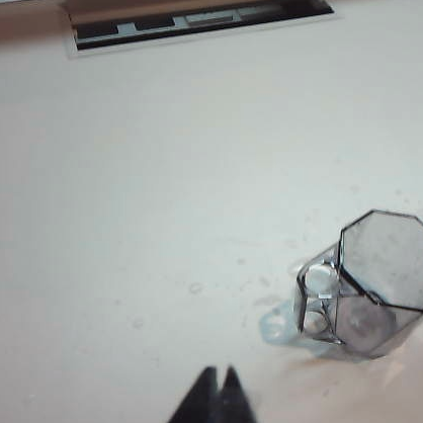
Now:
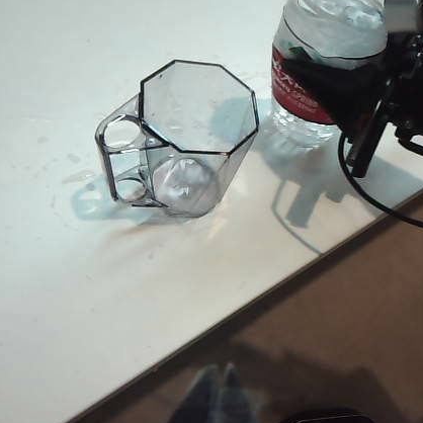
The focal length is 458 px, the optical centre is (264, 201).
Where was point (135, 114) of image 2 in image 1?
[332, 262]
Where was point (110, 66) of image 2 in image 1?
[303, 197]
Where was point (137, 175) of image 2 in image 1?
[320, 308]
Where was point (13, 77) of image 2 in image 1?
[225, 203]
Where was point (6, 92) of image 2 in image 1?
[218, 216]
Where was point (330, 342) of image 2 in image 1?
out of view
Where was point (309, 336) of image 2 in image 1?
out of view
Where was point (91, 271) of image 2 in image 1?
[270, 399]
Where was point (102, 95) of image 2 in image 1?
[294, 224]
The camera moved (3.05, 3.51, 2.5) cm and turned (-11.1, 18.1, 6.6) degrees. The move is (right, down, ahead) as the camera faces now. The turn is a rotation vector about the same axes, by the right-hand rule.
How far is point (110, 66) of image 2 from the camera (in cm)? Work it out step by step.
Match in image 1: (303, 197)
Lens distortion: small
With the camera's turn undone = (303, 197) rotated by (11.1, -18.1, -6.6) degrees = (149, 109)
Shift in y = 109 − 66 = 43 px
Pixels from centre = 109 − 201 = -92 px
Depth = (focal length × move down − pixels from centre × move ahead) / shift = (458 × 3.51 − (-92) × 2.5) / 43 = (1607.58 − (-230)) / 43 = 1837.58 / 43 = 42.7 cm
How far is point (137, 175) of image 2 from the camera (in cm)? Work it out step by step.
Match in image 1: (320, 308)
Lens distortion: small
With the camera's turn undone = (320, 308) rotated by (11.1, -18.1, -6.6) degrees = (181, 219)
Shift in x = 181 − 137 = 44 px
Pixels from centre = 181 − 264 = -83 px
Depth = (focal length × move right − pixels from centre × move ahead) / shift = (458 × 3.05 − (-83) × 2.5) / 44 = (1396.9 − (-207.5)) / 44 = 1604.4 / 44 = 36.5 cm
